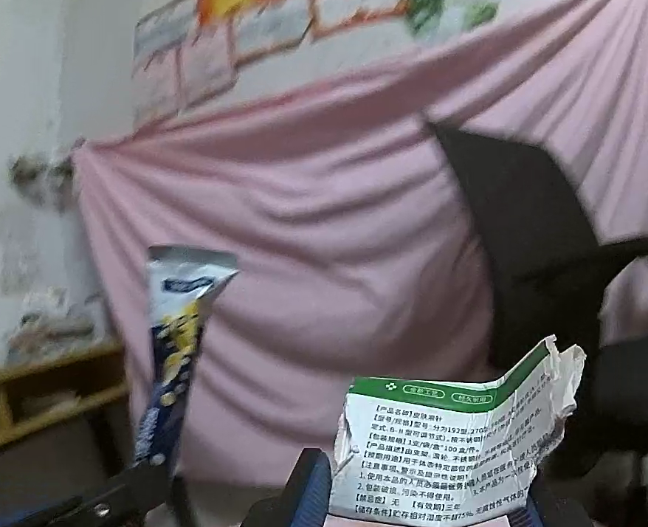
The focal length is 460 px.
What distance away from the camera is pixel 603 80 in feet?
2.977

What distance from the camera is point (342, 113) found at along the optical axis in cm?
108.8

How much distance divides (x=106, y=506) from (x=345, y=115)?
1060 mm

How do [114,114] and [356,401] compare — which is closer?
[356,401]

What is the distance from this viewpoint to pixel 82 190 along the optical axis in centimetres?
132.6

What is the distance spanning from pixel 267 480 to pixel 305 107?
0.967 m

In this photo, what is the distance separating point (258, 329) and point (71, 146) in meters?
1.000

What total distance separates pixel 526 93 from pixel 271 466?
114.6cm

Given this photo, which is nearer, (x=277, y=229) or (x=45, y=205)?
(x=277, y=229)

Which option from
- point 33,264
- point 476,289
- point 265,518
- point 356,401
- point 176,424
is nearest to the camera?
point 265,518

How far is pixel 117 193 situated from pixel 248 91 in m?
0.495

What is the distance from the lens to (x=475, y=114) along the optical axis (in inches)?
40.01

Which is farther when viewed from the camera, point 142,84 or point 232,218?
point 142,84

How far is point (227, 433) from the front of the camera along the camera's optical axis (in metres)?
1.141

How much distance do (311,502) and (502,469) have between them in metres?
0.046

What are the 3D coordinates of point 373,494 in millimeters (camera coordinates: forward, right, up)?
(109, 12, -61)

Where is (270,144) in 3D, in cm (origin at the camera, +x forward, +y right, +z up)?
(115.8, -14.6, 31.2)

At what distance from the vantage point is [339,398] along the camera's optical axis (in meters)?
1.073

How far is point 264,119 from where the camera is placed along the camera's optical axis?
1153 mm

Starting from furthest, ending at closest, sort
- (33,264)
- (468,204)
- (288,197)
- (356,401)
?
(33,264) > (288,197) > (468,204) > (356,401)

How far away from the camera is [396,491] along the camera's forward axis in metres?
0.108

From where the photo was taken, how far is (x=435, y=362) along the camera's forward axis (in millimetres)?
1003

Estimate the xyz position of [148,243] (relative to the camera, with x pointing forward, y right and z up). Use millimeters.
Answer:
(1254, -510, 71)
